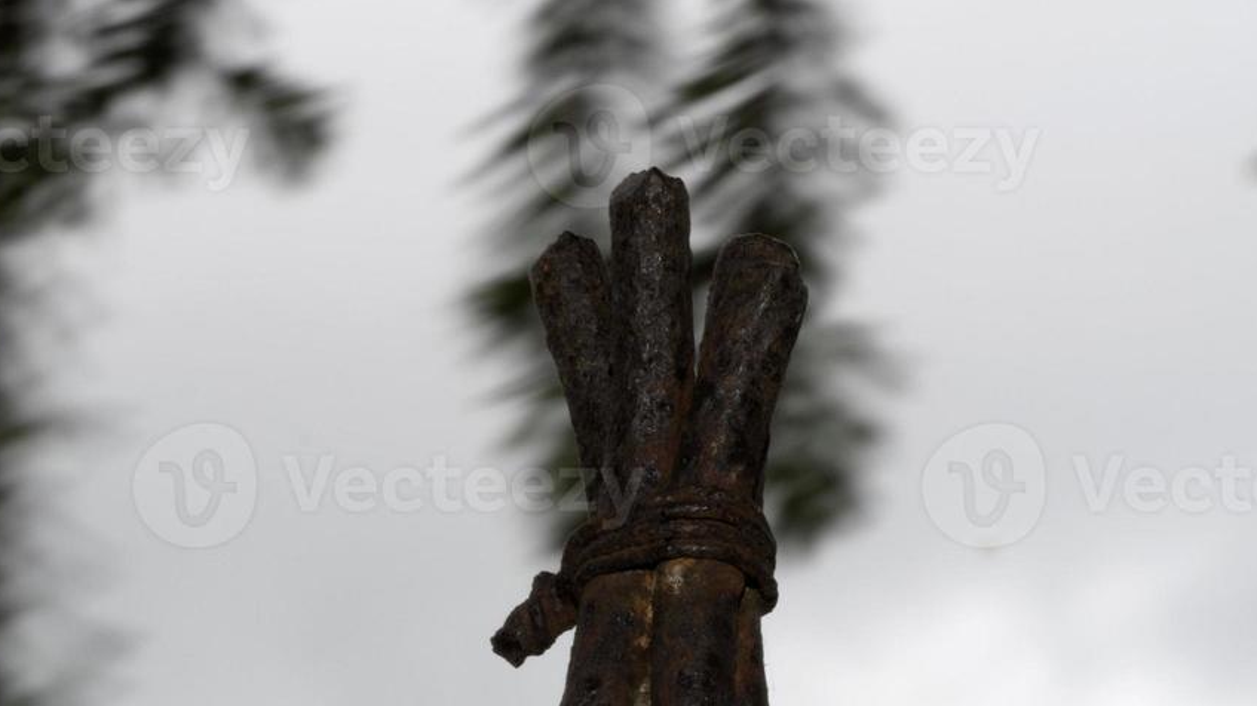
longest side of the tied metal wire: 2.6 inches
the tied metal wire z distance from camera: 27.0 inches
